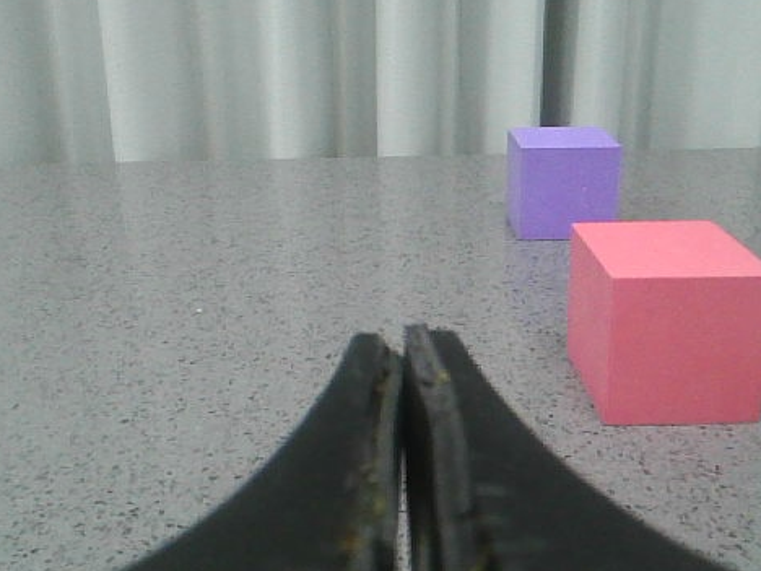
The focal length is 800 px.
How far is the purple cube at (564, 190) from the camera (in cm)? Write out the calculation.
True span ~ 7.3 cm
Edges: (564, 127), (564, 238)
Span in the image = 238 - 127 = 111 px
Depth = focal length * true span / span in the image = 800 * 7.3 / 111 = 52.6 cm
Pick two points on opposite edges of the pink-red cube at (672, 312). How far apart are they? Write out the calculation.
True span ~ 8.2 cm
Edges: (672, 222), (672, 423)
Span in the image = 423 - 222 = 201 px
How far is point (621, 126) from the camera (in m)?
0.747
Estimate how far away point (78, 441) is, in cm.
29.7
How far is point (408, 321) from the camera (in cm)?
38.9
